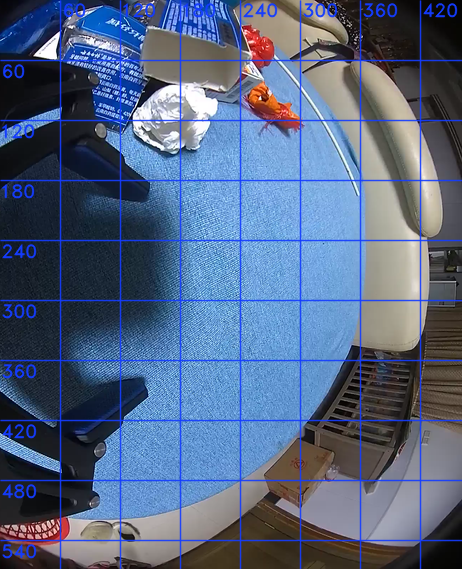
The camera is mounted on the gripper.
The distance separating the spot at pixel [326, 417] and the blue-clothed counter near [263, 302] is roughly 66.7 inches.
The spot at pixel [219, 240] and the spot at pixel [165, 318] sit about 2.3 inches from each other.
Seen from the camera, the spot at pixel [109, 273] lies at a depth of 3.7 inches.
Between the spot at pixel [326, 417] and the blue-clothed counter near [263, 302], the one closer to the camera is the blue-clothed counter near [263, 302].
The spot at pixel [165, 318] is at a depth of 4.4 inches.
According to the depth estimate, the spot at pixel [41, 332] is 2.9 inches from the camera.
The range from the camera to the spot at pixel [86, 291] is 3.4 inches.
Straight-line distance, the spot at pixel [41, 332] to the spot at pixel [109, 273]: 1.7 inches.
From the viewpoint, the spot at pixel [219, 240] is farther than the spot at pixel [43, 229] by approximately 2.4 inches.
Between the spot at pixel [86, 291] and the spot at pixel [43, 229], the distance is 1.4 inches.
